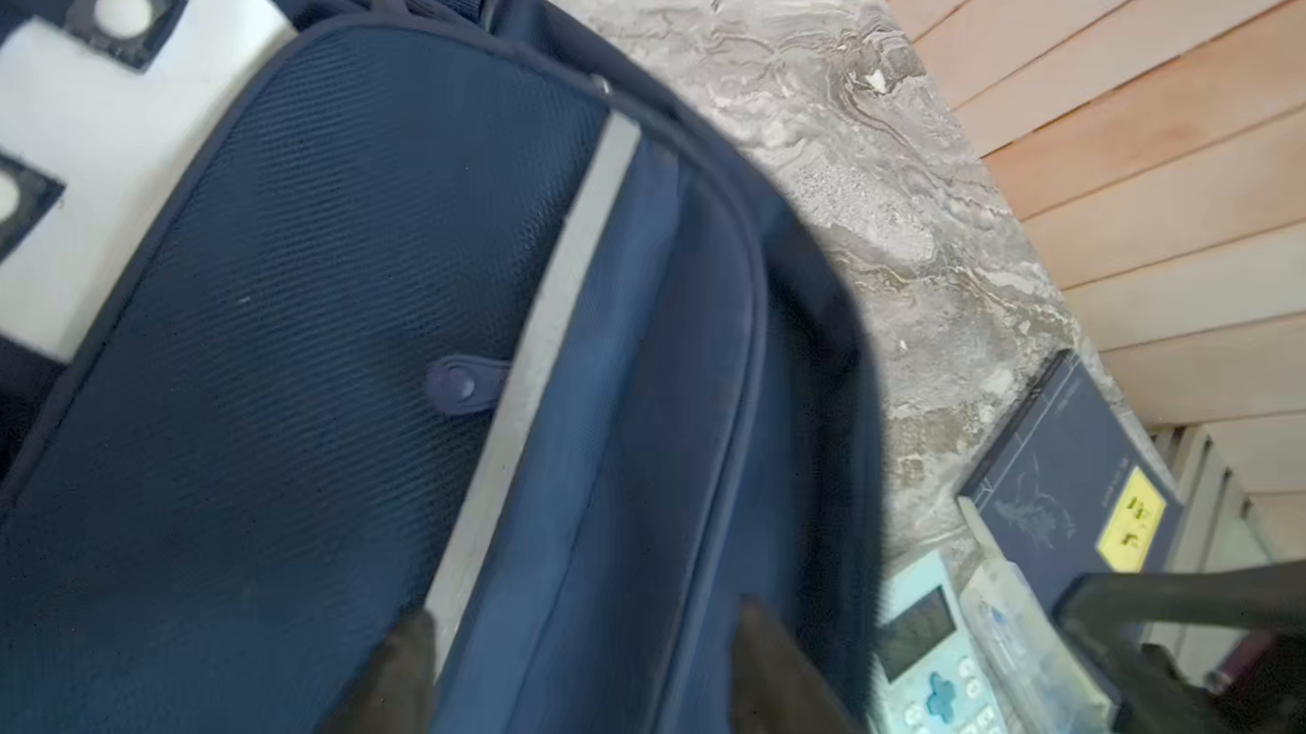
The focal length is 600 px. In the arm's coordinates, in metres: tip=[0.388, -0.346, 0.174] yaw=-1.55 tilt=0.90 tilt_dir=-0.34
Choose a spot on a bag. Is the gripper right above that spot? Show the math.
Bag: at (281, 309)
Spot straight below the gripper: (470, 596)
Gap right in the picture ≈ -0.053 m
Gap up in the picture ≈ 0.063 m
Picture right, in the arm's axes = (cos(yaw), sin(yaw)) = (cos(-1.55), sin(-1.55)) = (0.021, -1.000)
Picture up, in the arm's axes = (-sin(yaw), cos(yaw)) = (1.000, 0.021)
Move = gap right × picture right + gap up × picture up = -0.053 × (0.021, -1.000) + 0.063 × (1.000, 0.021) = (0.062, 0.054) m
Goal = tip + move = (0.388, -0.346) + (0.062, 0.054) = (0.450, -0.292) m
Distance to move = √(0.062² + 0.054²) = 0.082 m
Lined up (within 0.02 m)? 0.082 ≥ 0.02, so no
